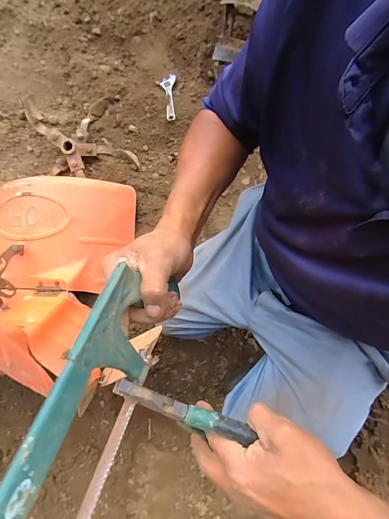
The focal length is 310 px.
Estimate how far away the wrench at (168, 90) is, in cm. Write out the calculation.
Edge pixels: (169, 74), (169, 121)
Actual size across the line of sight ≈ 13.8 cm
Apparent size = 121 - 74 = 47 px
Distance = focal length · actual size / apparent size = 310 · 13.8 / 47 = 91.0 cm
